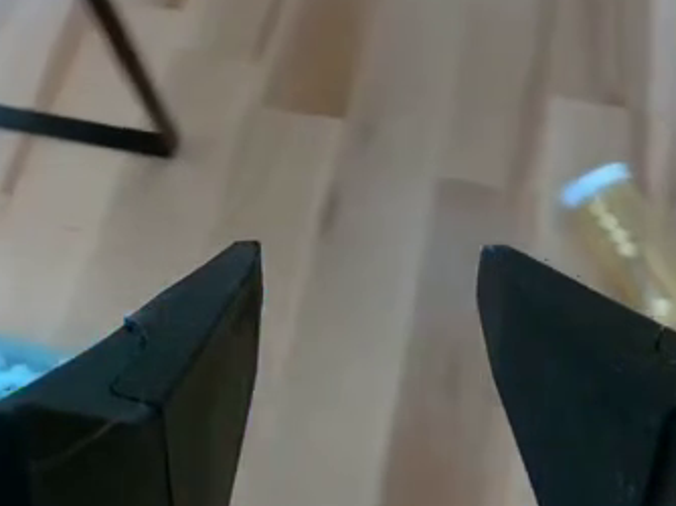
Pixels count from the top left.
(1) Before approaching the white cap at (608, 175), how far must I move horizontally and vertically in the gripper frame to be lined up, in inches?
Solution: The alignment correction needed for the white cap at (608, 175) in gripper coordinates is 3.9 in right and 1.4 in down.
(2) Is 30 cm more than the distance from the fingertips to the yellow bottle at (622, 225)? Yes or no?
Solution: Yes.
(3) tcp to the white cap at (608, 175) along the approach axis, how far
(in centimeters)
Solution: Along the tool axis, the white cap at (608, 175) sits beyond the tool tip by 13.6 cm.
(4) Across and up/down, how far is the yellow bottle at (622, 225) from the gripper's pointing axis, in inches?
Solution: To center the yellow bottle at (622, 225) on the tool axis, the gripper moves 4.3 in right and 2.3 in down.
